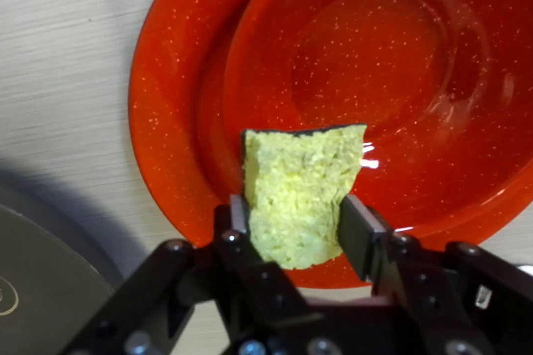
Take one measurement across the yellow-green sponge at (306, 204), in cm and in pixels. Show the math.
Actual size ≈ 6.1 cm
Opposite edges: (303, 132), (310, 267)
Size in pixels = √((310 - 303)² + (267 - 132)²) = 135 px
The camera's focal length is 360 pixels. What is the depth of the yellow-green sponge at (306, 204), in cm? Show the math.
Distance = focal length × actual size / size in pixels = 360 × 6.1 / 135 = 16.3 cm
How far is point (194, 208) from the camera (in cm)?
24.8
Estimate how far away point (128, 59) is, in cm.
21.8
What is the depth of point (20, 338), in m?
0.355
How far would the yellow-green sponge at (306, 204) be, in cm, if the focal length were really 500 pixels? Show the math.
Distance = focal length × actual size / size in pixels = 500 × 6.1 / 135 = 22.6 cm
